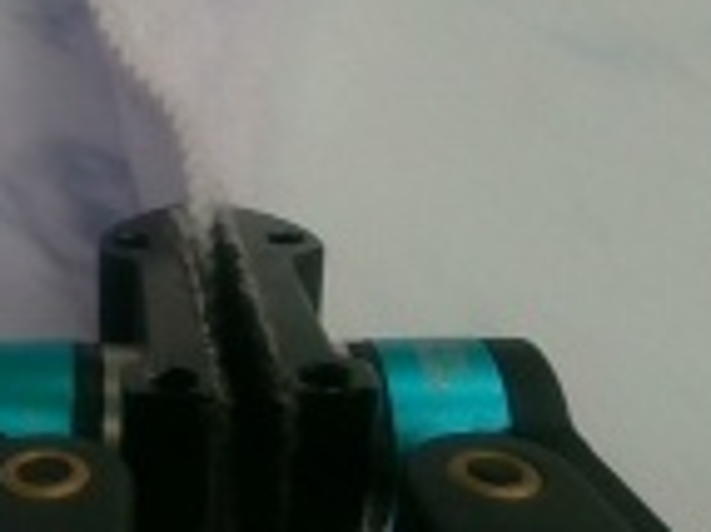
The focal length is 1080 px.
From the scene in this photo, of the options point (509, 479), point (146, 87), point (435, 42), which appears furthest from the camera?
point (435, 42)

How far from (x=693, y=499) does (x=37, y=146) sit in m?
0.087

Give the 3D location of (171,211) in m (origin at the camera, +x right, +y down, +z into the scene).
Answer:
(-0.019, -0.006, 0.109)

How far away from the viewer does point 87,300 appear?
0.112 meters

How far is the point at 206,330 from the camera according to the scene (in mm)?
88

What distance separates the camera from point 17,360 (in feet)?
0.270

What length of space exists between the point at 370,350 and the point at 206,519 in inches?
0.73

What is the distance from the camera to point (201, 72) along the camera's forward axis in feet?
0.439

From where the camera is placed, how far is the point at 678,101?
164mm

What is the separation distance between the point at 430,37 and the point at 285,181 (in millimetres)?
33

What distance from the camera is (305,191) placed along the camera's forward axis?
140mm

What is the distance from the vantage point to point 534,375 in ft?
0.288

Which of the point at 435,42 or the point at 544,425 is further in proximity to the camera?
the point at 435,42

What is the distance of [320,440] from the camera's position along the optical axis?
80 mm

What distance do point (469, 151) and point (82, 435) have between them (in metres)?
0.084

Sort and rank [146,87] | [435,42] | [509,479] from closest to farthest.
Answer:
[509,479] → [146,87] → [435,42]

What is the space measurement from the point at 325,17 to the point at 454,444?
0.090 m

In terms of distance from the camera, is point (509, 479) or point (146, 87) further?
point (146, 87)

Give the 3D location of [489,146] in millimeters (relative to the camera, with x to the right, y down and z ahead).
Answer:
(17, -16, 152)

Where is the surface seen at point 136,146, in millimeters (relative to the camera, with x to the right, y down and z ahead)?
(-25, -14, 123)

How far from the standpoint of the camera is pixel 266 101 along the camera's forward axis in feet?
0.462

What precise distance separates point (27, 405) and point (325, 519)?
0.024m
